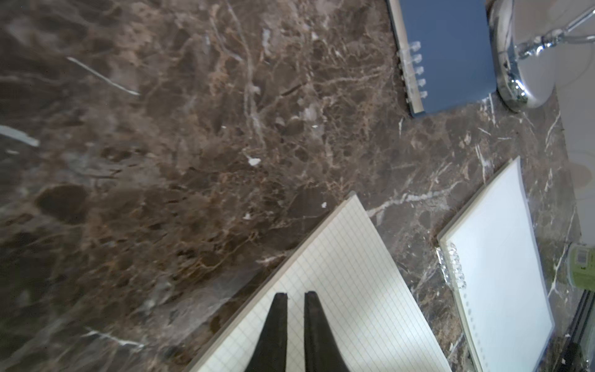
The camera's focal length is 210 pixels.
### Looking at a transparency of this image from the side where it reads correctly, is the dark-blue notebook at (441, 30) to the right or left?
Right

### Approaching the small notebook at (341, 264) to sweep it apart from the dark-blue notebook at (441, 30): come at it from the right or left, in camera terms?
Right

